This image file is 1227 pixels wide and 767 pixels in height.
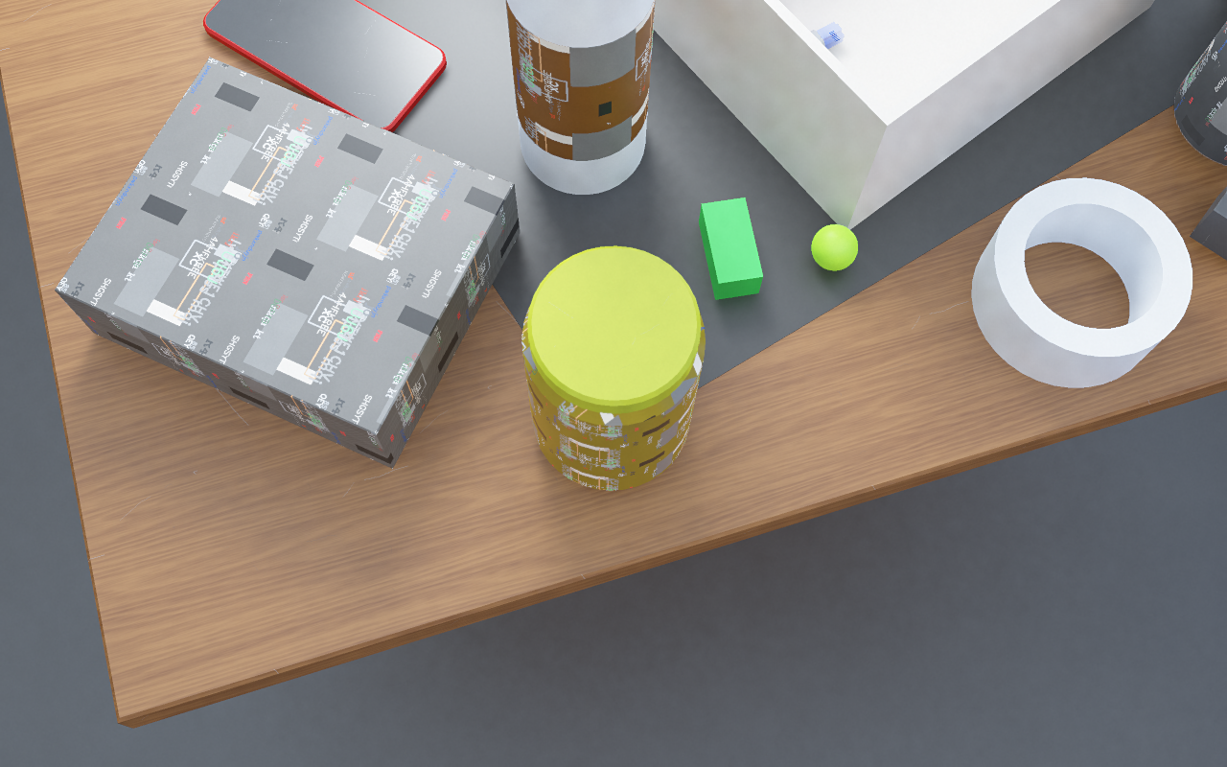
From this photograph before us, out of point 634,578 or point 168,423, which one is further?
point 634,578

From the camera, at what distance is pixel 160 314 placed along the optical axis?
0.70m

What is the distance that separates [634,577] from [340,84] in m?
0.70

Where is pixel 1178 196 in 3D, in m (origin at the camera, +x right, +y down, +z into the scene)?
(0.339, -0.113, 0.802)

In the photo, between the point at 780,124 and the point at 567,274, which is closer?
the point at 567,274

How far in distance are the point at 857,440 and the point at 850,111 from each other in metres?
0.18

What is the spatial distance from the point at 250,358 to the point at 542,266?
0.588 feet

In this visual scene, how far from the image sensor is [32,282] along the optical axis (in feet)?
4.86

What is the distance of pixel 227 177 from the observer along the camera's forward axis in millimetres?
729

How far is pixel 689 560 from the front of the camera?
4.528ft

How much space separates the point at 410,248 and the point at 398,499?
0.14 meters

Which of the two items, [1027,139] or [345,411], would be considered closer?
[345,411]

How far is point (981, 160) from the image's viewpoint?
2.651 feet

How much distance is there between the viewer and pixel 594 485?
28.37 inches

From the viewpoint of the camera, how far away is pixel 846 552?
54.54 inches

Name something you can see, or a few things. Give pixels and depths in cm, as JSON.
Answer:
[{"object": "block", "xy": [730, 248], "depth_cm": 76.0}]

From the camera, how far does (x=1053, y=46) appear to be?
0.77 metres

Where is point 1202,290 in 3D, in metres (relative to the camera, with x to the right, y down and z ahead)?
(0.344, -0.055, 0.781)
